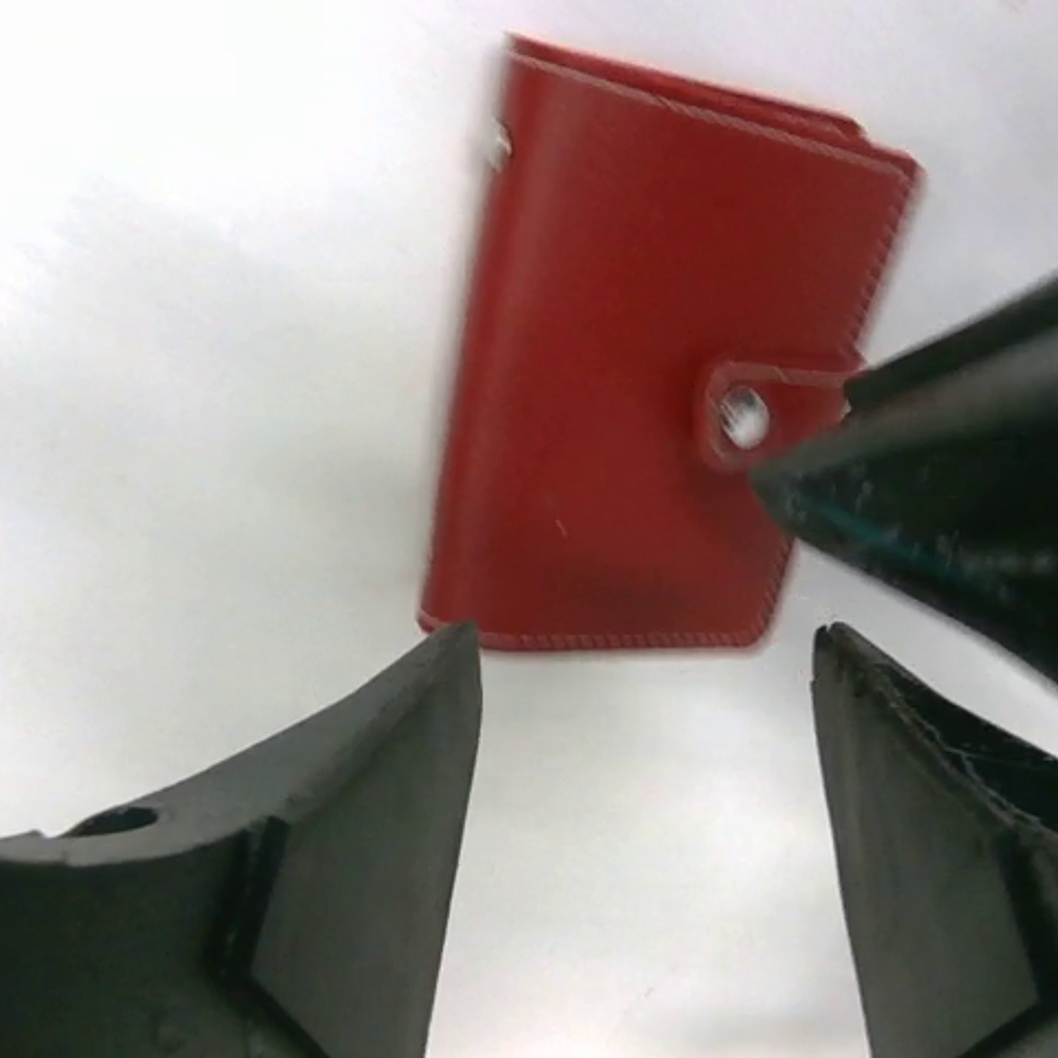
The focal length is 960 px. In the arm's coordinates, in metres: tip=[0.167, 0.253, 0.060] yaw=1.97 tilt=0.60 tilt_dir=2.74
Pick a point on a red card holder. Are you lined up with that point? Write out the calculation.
Red card holder: at (695, 208)
Going straight down, the gripper lands at: (568, 551)
Offset right in the picture ~ 0.024 m
Offset up in the picture ~ 0.058 m
Picture right, in the arm's axes = (cos(yaw), sin(yaw)) = (cos(1.97), sin(1.97)) = (-0.389, 0.921)
Picture up, in the arm's axes = (-sin(yaw), cos(yaw)) = (-0.921, -0.389)
Move = offset right * picture right + offset up * picture up = 0.024 * (-0.389, 0.921) + 0.058 * (-0.921, -0.389) = (-0.063, 0.000) m
Target = tip + move = (0.167, 0.253) + (-0.063, 0.000) = (0.104, 0.253) m
Length of the move = sqrt((-0.063)**2 + 0.000**2) = 0.063 m
Lined up (within 0.02 m)? 0.063 >= 0.02, so no
